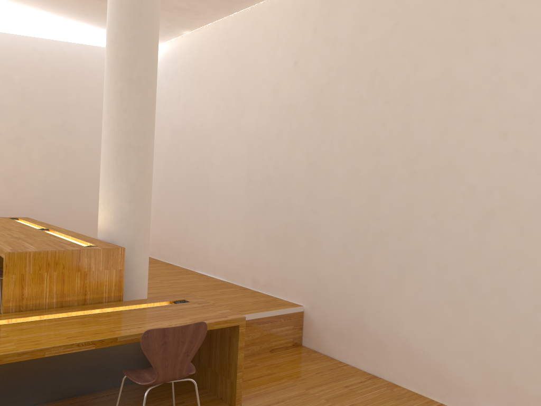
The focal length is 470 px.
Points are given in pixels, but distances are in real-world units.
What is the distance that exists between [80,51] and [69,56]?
0.17m

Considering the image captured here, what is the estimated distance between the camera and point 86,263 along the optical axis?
3191 millimetres

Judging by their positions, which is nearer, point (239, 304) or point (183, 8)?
point (239, 304)

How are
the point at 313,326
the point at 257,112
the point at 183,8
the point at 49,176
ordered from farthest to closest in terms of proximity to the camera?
the point at 49,176, the point at 183,8, the point at 257,112, the point at 313,326

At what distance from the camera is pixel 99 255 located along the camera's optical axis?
324 centimetres

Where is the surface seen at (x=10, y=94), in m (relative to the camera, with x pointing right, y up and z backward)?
(-3.37, 1.41, -6.07)

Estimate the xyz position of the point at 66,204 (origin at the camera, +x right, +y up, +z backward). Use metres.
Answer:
(-2.86, -0.02, -6.57)

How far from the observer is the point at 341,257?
13.5 ft

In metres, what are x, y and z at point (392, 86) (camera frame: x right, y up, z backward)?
(0.97, 0.93, -3.73)

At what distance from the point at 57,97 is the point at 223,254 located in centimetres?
324

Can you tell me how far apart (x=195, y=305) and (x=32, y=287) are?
1.06m

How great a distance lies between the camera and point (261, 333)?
4146 mm

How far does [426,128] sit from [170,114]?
4251 mm

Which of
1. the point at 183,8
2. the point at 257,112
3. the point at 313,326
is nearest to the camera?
the point at 313,326

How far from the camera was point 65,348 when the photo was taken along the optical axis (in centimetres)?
238

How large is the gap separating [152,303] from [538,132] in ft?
9.08

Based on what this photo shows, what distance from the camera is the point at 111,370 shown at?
10.7ft

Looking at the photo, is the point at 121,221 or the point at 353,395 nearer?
the point at 353,395

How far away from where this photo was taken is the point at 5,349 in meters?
2.27

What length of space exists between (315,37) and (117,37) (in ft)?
5.92

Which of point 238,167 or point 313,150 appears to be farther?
point 238,167

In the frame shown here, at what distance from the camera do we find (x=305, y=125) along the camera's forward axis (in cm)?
452

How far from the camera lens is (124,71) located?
148 inches
